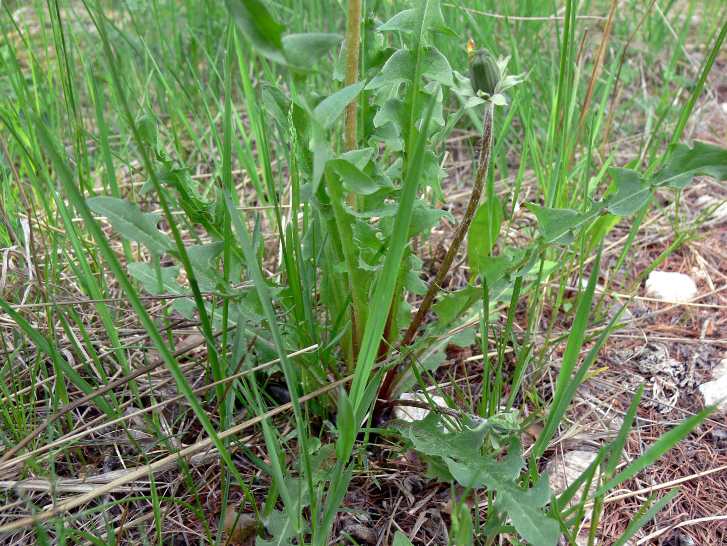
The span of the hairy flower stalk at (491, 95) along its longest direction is 12.2 cm.
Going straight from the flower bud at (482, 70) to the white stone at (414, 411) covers 13.2 cm.
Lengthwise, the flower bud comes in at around 1.8 cm.
